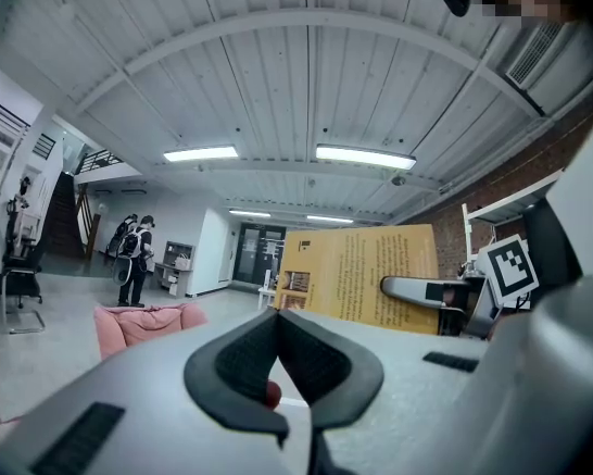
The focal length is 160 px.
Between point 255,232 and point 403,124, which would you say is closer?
point 403,124

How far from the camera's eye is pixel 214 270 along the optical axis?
4.364 m

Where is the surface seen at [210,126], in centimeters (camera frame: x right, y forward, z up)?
(-114.6, 177.4, 152.2)

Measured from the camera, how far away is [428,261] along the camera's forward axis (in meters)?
0.196

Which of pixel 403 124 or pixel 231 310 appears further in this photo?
pixel 231 310

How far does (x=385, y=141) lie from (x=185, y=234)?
14.695 feet

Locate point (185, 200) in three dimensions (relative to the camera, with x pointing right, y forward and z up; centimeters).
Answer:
(-292.3, 368.2, 97.1)

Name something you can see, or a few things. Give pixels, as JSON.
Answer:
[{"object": "white ceiling", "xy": [291, 76]}]

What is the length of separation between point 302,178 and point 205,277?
3506mm

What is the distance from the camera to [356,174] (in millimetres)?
2526

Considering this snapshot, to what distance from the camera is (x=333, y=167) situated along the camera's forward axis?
2.540 metres

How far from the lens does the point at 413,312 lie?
179mm

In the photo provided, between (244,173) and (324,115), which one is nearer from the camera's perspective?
(324,115)

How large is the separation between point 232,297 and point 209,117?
14.071ft

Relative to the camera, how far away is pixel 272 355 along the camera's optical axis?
9.5 centimetres

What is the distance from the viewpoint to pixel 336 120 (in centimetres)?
166.7

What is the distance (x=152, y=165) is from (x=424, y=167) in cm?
521.9

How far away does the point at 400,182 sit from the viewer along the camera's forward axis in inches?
81.32
